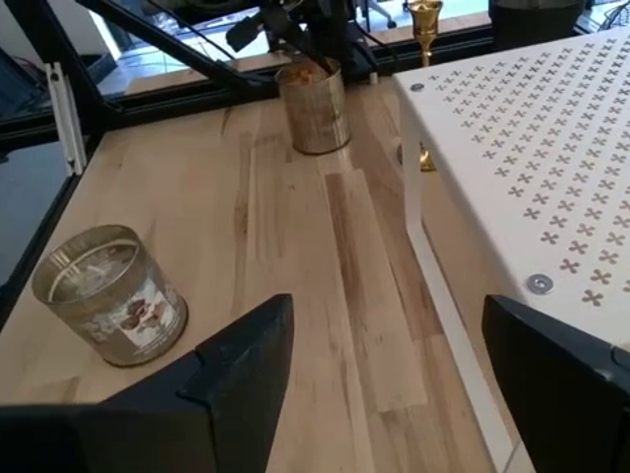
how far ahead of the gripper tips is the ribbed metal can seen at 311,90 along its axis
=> 39.7cm
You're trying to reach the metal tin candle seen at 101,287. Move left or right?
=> left
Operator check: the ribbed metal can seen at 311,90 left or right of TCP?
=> left
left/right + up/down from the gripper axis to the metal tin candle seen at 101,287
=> left by 18.5cm / down by 7.8cm
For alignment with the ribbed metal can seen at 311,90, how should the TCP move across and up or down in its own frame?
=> left by 6.1cm / up by 4.2cm
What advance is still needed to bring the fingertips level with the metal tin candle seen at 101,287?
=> 16.2cm
